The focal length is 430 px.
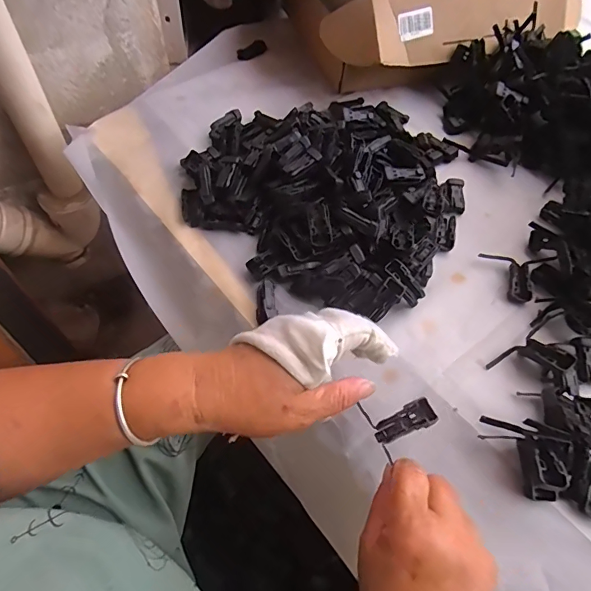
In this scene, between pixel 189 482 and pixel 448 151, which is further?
pixel 448 151

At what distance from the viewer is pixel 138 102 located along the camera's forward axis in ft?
1.88

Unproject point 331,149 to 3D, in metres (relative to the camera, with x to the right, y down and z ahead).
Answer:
(0.040, -0.161, 0.478)

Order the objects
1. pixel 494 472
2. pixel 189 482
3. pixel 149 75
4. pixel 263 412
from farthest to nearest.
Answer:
1. pixel 149 75
2. pixel 189 482
3. pixel 494 472
4. pixel 263 412

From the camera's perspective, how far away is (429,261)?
43.0 cm

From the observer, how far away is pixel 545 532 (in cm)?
32.6

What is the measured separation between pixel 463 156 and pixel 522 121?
0.246ft

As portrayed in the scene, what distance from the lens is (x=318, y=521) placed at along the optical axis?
0.37m

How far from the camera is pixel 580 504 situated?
0.34m

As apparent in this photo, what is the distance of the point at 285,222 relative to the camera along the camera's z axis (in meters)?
0.44

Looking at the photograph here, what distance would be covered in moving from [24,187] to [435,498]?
27.46 inches

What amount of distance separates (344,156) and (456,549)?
0.39 meters

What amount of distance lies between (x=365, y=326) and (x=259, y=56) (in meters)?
0.52

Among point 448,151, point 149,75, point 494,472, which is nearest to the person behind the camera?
point 494,472

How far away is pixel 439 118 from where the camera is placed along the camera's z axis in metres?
0.59

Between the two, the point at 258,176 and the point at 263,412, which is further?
the point at 258,176

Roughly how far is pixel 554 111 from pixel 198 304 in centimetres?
46.4

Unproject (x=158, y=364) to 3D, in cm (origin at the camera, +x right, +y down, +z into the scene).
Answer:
(-9.0, 4.5, 28.3)

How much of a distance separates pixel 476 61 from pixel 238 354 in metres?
0.51

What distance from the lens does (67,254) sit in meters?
0.71

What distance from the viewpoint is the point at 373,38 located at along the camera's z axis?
0.52 metres

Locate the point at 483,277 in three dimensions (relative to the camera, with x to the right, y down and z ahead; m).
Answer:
(0.196, -0.019, 0.449)
